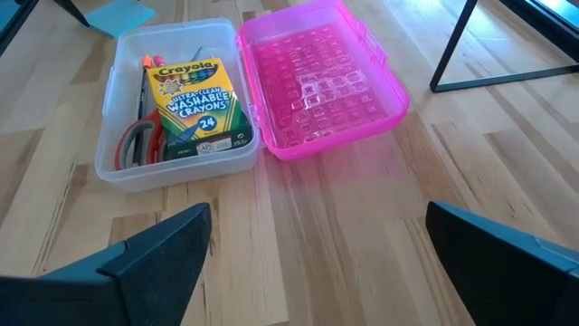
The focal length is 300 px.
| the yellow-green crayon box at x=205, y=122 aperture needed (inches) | 2.6 |
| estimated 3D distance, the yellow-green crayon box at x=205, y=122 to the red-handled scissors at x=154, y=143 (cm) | 5.7 |
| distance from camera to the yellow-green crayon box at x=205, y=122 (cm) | 25.1 |
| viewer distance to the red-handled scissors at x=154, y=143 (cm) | 26.7 |
